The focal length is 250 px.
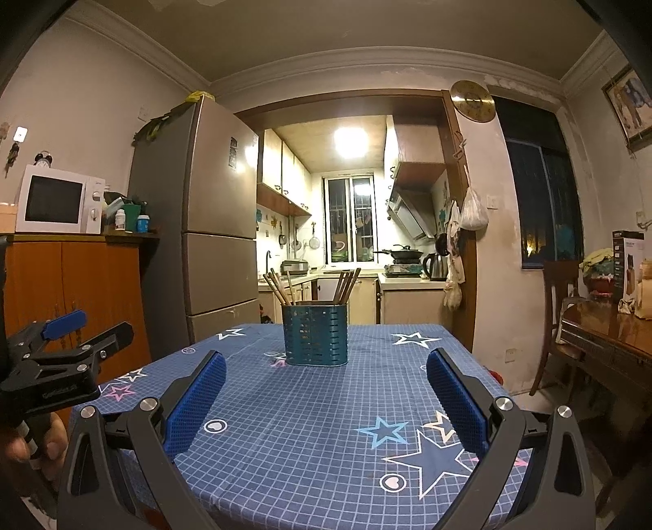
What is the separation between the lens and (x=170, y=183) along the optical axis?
0.94 metres

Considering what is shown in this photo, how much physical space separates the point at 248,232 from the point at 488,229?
4.693 ft

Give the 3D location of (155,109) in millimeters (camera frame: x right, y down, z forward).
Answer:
(-1167, -1158, 1138)

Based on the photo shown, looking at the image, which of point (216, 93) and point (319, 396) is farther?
point (216, 93)

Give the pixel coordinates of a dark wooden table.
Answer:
[611,338]

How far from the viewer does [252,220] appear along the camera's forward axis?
1392 millimetres

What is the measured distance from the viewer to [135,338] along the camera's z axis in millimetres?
851

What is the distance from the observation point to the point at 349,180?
365.6 centimetres

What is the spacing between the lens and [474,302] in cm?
132.4

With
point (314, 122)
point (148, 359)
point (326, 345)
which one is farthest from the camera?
point (314, 122)

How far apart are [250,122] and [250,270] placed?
1.22 metres

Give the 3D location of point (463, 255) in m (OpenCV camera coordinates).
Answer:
(0.859, -0.141, 1.395)

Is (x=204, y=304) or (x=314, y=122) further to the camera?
(x=314, y=122)

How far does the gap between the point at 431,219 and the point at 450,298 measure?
3.394 ft

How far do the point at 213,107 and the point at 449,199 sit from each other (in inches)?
66.79

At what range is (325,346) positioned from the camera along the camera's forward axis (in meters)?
0.54

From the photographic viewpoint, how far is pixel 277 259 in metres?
3.30

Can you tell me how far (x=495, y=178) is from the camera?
48.86 inches
